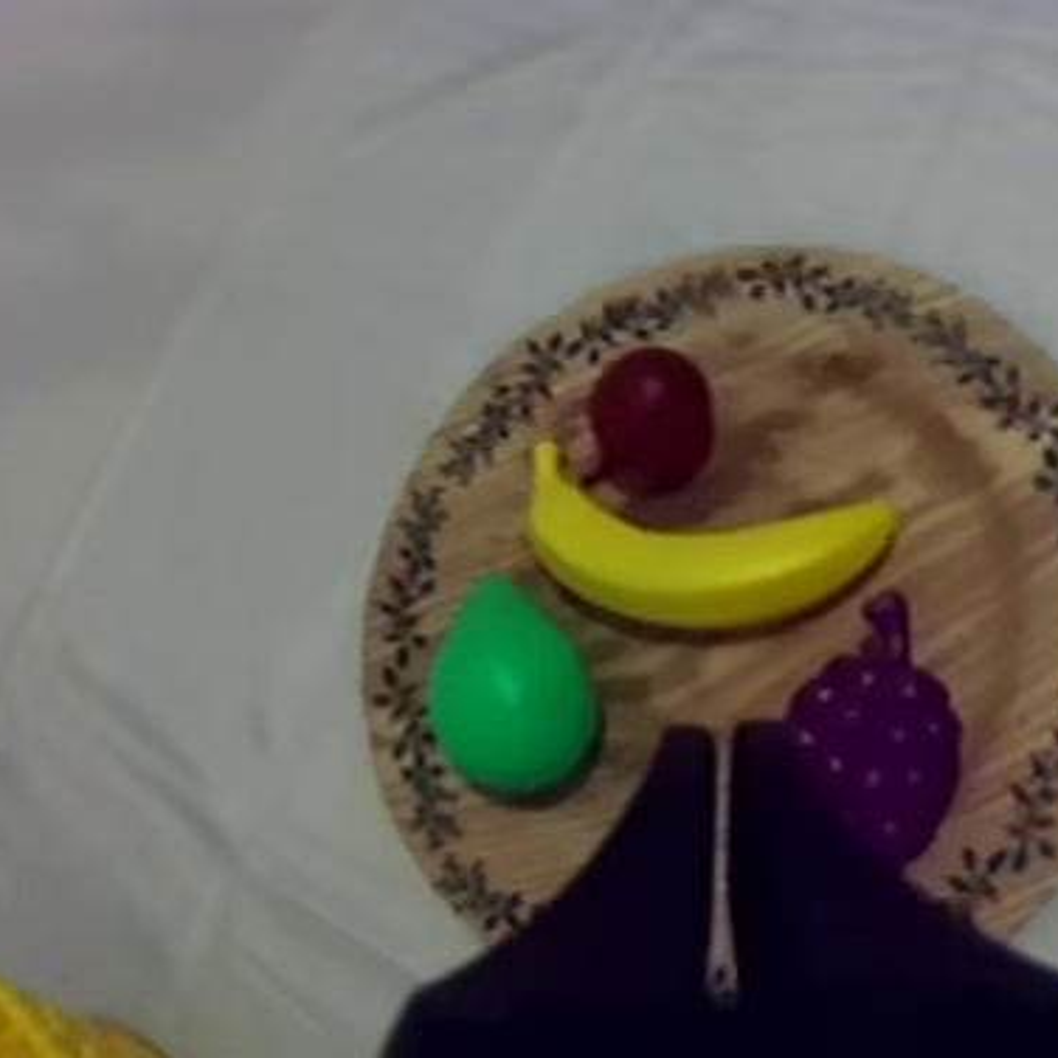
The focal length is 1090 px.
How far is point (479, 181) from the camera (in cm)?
55.9
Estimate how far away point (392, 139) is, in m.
0.591
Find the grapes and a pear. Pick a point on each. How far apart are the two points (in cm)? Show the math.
Grapes: pixel (876, 749), depth ≈ 34.8 cm
Pear: pixel (510, 690), depth ≈ 38.7 cm
Offset across the image ≈ 12.6 cm
Depth offset = 38.7 − 34.8 = 3.9 cm
Total distance = √(offset across the image² + depth offset²) = √(12.6² + 3.9²) = 13.2 cm
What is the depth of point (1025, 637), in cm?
39.5
